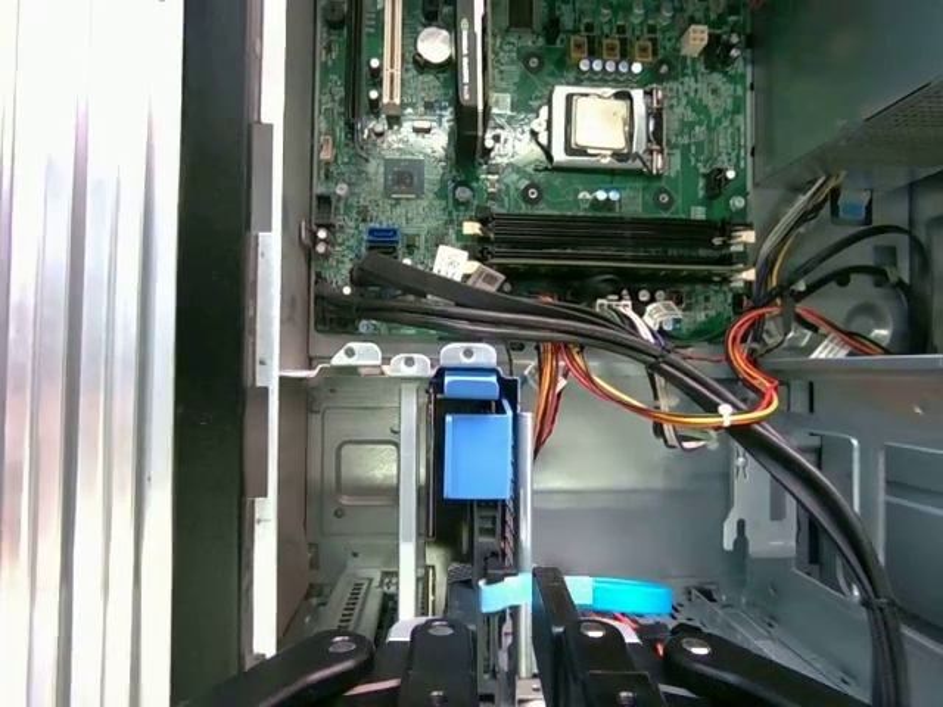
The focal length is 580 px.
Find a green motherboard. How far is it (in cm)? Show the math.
Location: (391, 170)
Opposite edges: (314, 143), (747, 143)
Apparent size = 747 - 314 = 433 px
Actual size: about 24.6 cm
Depth = focal length * actual size / apparent size = 580 * 24.6 / 433 = 33.0 cm
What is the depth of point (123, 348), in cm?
32.7
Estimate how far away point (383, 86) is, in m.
0.31
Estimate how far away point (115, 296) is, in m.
0.33
